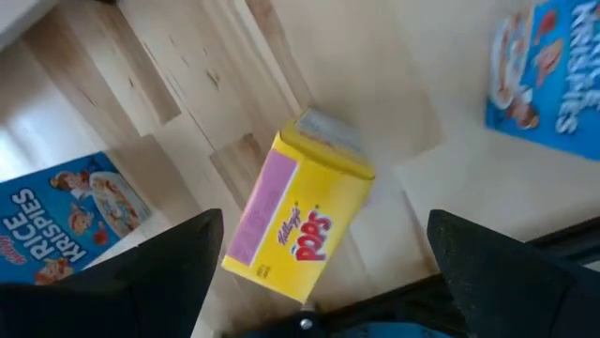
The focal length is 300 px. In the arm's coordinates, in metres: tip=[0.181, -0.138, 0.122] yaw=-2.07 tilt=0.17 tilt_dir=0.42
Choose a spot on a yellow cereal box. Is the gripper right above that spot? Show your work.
Yellow cereal box: at (317, 174)
Spot straight below the gripper: (332, 207)
Offset right in the picture ≈ -0.006 m
Offset up in the picture ≈ 0.014 m
Picture right, in the arm's axes = (cos(yaw), sin(yaw)) = (cos(-2.07), sin(-2.07)) = (-0.479, -0.878)
Picture up, in the arm's axes = (-sin(yaw), cos(yaw)) = (0.878, -0.479)
Move = offset right × picture right + offset up × picture up = -0.006 × (-0.479, -0.878) + 0.014 × (0.878, -0.479) = (0.015, -0.001) m
Target = tip + move = (0.181, -0.138) + (0.015, -0.001) = (0.196, -0.139) m
Length of the move = √(0.015² + (-0.001)²) = 0.015 m
Lined up (within 0.02 m)? 0.015 < 0.02, so yes
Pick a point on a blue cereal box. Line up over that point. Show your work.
Blue cereal box: at (71, 206)
Spot straight below the gripper: (332, 207)
Offset right in the picture ≈ -0.189 m
Offset up in the picture ≈ -0.031 m
Picture right, in the arm's axes = (cos(yaw), sin(yaw)) = (cos(-2.07), sin(-2.07)) = (-0.479, -0.878)
Picture up, in the arm's axes = (-sin(yaw), cos(yaw)) = (0.878, -0.479)
Move = offset right × picture right + offset up × picture up = -0.189 × (-0.479, -0.878) + (-0.031) × (0.878, -0.479) = (0.063, 0.181) m
Target = tip + move = (0.181, -0.138) + (0.063, 0.181) = (0.244, 0.043) m
Length of the move = √(0.063² + 0.181²) = 0.192 m
Lined up already (within 0.02 m)? 0.192 ≥ 0.02, so no
